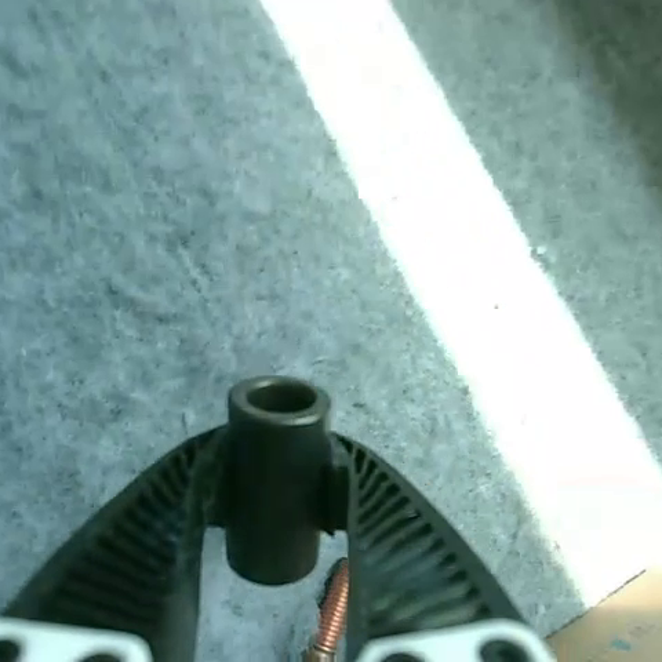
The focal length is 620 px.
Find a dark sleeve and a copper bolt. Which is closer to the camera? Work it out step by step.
Dark sleeve: at (276, 498), depth: about 11.7 cm
Copper bolt: at (327, 625), depth: about 19.8 cm
Compare the depths: 11.7 < 19.8
Closer: dark sleeve
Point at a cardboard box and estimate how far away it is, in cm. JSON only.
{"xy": [650, 625], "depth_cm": 21.1}
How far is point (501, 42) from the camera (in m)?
0.26
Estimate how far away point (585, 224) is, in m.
0.26
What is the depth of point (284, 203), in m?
0.22
